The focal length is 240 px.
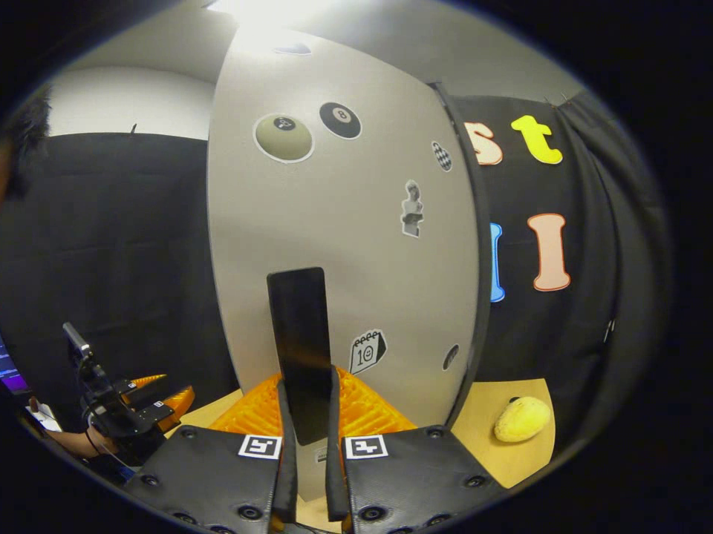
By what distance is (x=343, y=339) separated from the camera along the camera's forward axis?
163 millimetres

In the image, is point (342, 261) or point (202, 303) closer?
point (342, 261)

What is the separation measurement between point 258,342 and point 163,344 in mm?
762

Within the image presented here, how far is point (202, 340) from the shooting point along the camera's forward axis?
0.663 meters

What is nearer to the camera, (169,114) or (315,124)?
(315,124)

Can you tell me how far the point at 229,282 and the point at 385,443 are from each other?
11.6cm

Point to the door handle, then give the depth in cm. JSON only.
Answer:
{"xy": [298, 348], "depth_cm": 11.5}

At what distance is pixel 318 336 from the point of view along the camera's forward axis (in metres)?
0.121

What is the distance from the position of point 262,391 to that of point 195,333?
759 millimetres

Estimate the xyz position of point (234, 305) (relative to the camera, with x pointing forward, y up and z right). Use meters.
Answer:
(0.117, -0.025, -0.067)

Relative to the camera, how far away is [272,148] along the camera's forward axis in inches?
5.22

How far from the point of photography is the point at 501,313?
73.4 cm

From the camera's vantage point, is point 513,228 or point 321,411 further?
point 513,228

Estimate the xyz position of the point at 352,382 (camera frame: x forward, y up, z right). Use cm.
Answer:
(12.4, -7.6, 0.0)

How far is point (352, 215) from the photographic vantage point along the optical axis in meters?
0.170

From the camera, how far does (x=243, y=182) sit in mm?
121

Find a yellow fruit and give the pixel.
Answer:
[521, 419]

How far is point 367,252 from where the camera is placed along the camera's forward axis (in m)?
0.178

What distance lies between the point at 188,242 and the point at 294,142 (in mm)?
727
